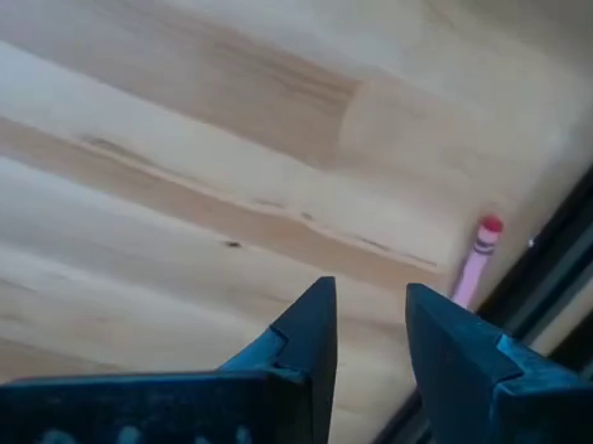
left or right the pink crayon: right
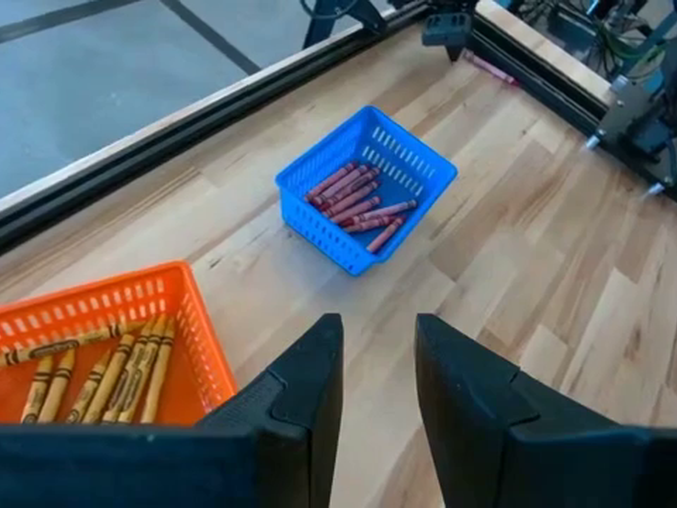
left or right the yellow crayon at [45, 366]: left
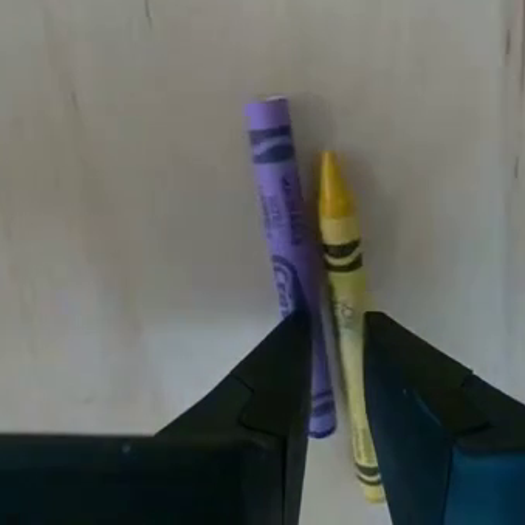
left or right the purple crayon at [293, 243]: left
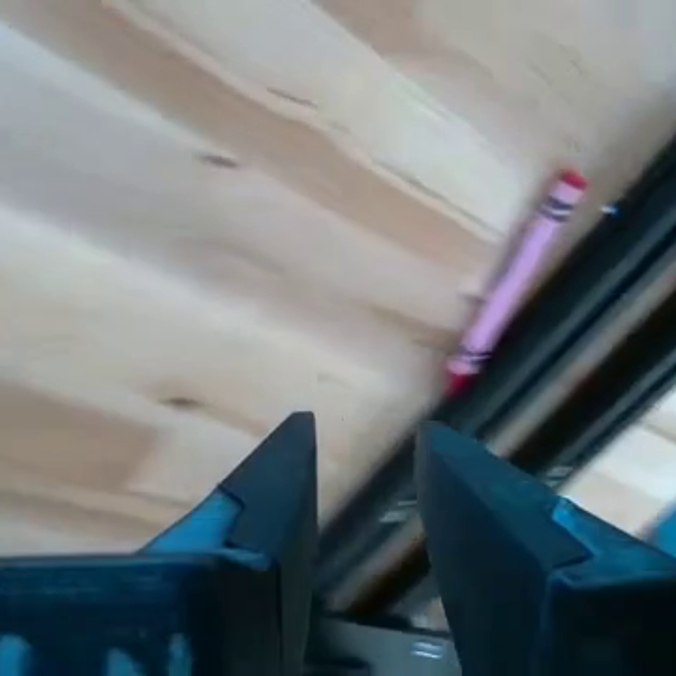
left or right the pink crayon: right
